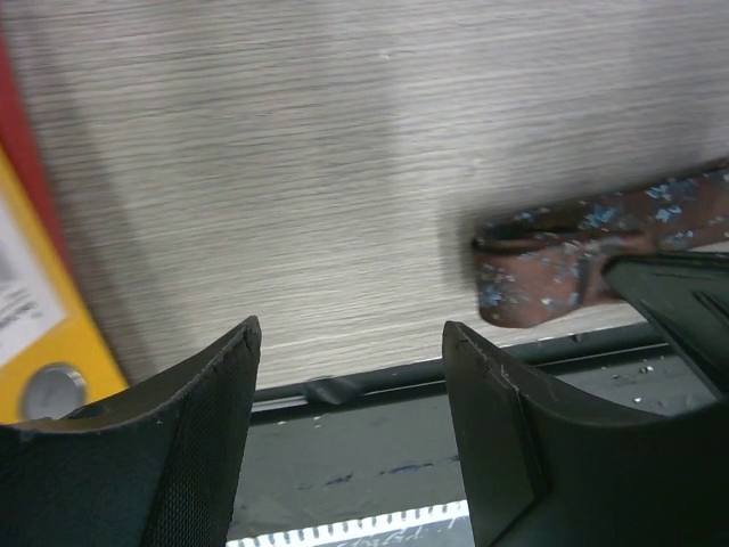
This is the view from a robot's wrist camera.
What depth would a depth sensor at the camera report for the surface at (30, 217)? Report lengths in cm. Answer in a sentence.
In camera coordinates, the surface at (30, 217) has a depth of 17.0 centimeters.

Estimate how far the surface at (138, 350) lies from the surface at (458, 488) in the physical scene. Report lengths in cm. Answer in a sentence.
The distance of the surface at (458, 488) from the surface at (138, 350) is about 24.4 centimeters.

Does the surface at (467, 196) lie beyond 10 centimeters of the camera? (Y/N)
Y

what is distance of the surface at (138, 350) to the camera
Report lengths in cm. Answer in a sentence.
The image puts the surface at (138, 350) at a depth of 24.4 centimeters.

